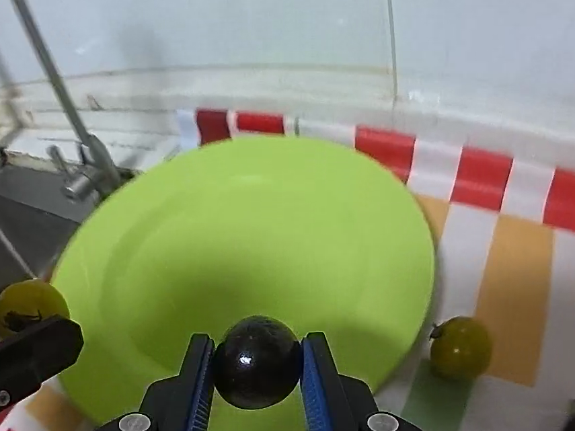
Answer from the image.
<question>Depth estimate for the dark fruit @ [255, 370], please. Report lengths in metres.</question>
<answer>0.109</answer>
<question>How wide does the dark fruit @ [255, 370] measure? Report lengths in metres.</question>
<answer>0.025</answer>
<question>What distance separates the striped cloth @ [554, 308] from the camera? Report lengths in metres.</question>
<answer>0.172</answer>
<question>Length of the straight line joining the dark fruit @ [255, 370] and the striped cloth @ [554, 308]? Report lengths in metres.</question>
<answer>0.167</answer>
